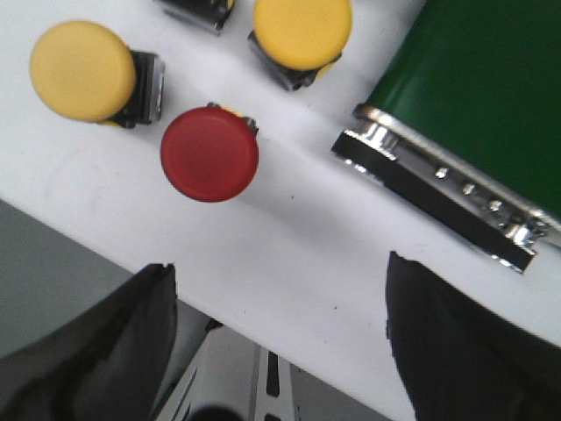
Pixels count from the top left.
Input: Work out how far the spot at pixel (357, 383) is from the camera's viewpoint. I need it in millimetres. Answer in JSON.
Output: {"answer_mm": 263}
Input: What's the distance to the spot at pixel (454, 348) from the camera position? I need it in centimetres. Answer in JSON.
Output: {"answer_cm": 8.4}
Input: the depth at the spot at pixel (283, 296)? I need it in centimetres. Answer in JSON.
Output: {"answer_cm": 25.5}
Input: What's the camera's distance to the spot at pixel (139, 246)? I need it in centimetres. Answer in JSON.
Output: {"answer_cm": 24.6}
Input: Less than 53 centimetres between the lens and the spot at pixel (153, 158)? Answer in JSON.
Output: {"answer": true}
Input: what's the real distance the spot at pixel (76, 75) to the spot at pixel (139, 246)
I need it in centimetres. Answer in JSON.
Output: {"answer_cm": 11.3}
